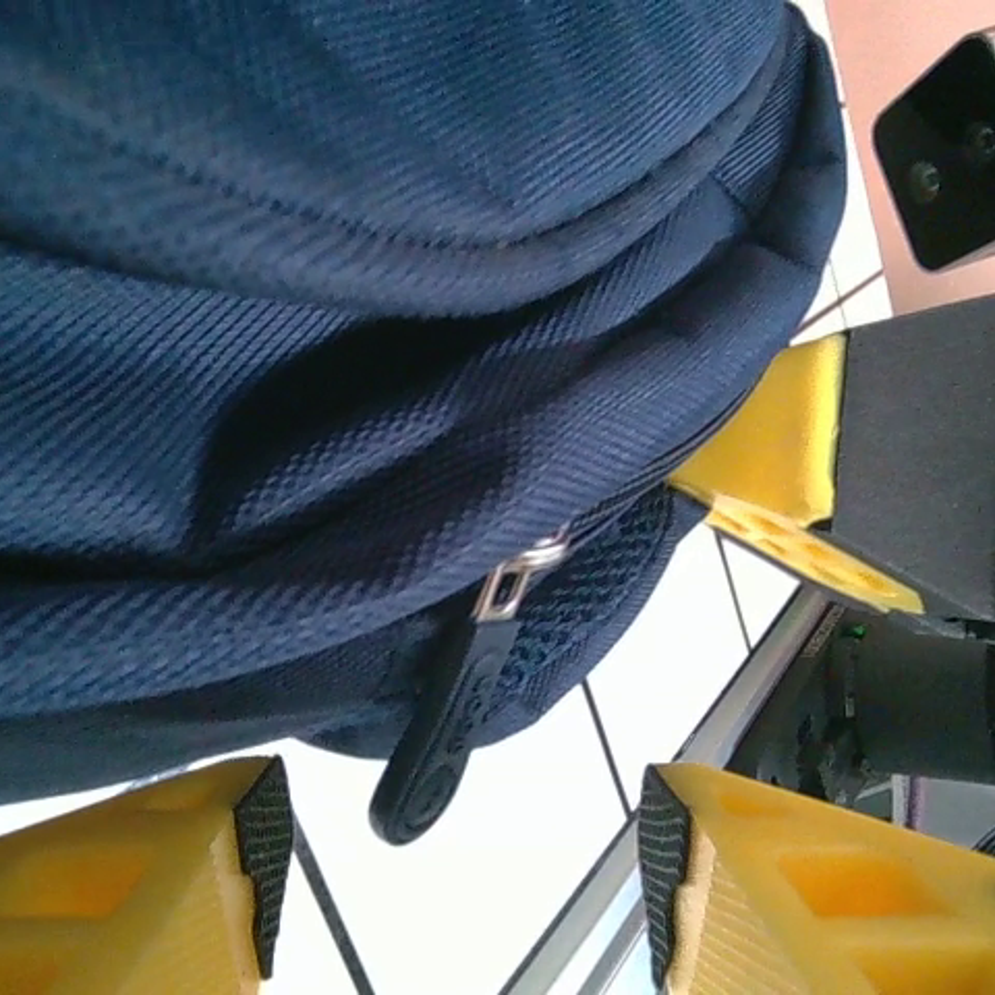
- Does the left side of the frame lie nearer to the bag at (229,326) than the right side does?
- Yes.
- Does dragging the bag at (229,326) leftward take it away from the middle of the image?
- Yes.
